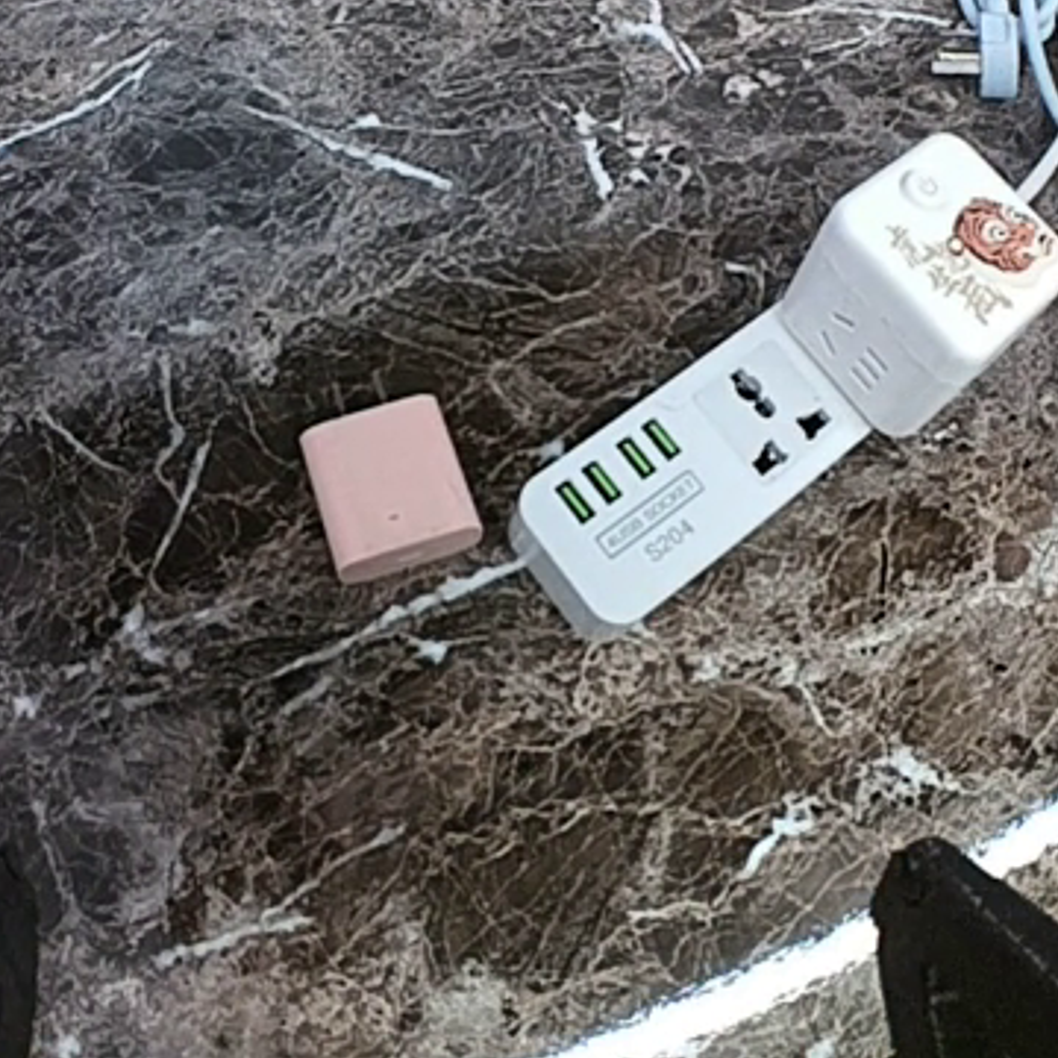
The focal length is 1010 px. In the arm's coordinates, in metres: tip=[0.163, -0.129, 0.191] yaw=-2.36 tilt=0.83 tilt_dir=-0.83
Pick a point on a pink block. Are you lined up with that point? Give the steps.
Pink block: pixel (389, 477)
Spot straight below the gripper: (438, 845)
Error right in the picture ~ -0.012 m
Error up in the picture ~ 0.101 m
Picture right, in the arm's axes = (cos(yaw), sin(yaw)) = (cos(-2.36), sin(-2.36)) = (-0.710, -0.704)
Picture up, in the arm's axes = (-sin(yaw), cos(yaw)) = (0.704, -0.710)
Move = error right * picture right + error up * picture up = -0.012 * (-0.710, -0.704) + 0.101 * (0.704, -0.710) = (0.080, -0.063) m
Target = tip + move = (0.163, -0.129) + (0.080, -0.063) = (0.243, -0.192) m
Distance to move = sqrt(0.080**2 + (-0.063)**2) = 0.102 m
Lined up (within 0.02 m)? 0.102 >= 0.02, so no
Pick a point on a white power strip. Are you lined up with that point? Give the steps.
White power strip: pixel (642, 506)
Spot straight below the gripper: (438, 845)
Error right in the picture ~ 0.057 m
Error up in the picture ~ 0.090 m
Picture right, in the arm's axes = (cos(yaw), sin(yaw)) = (cos(-2.36), sin(-2.36)) = (-0.710, -0.704)
Picture up, in the arm's axes = (-sin(yaw), cos(yaw)) = (0.704, -0.710)
Move = error right * picture right + error up * picture up = 0.057 * (-0.710, -0.704) + 0.090 * (0.704, -0.710) = (0.023, -0.104) m
Target = tip + move = (0.163, -0.129) + (0.023, -0.104) = (0.186, -0.233) m
Distance to move = sqrt(0.023**2 + (-0.104)**2) = 0.107 m
Lined up (within 0.02 m)? 0.107 >= 0.02, so no
